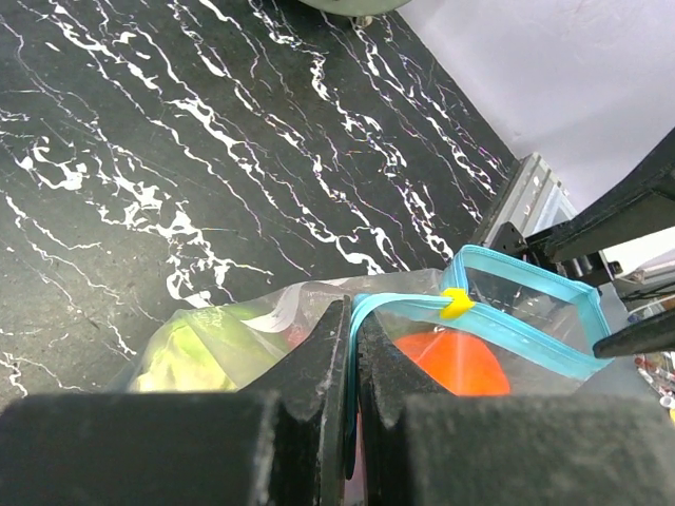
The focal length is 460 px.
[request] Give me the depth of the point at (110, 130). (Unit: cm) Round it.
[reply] Estimated at 38 cm.
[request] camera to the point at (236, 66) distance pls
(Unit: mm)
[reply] I'd say 469 mm.
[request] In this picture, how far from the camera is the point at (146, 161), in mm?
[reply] Looks like 383 mm.
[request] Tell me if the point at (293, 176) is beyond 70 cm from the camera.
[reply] No
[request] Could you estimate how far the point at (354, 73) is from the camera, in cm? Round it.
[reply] Somewhere near 57 cm.
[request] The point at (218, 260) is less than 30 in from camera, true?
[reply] Yes
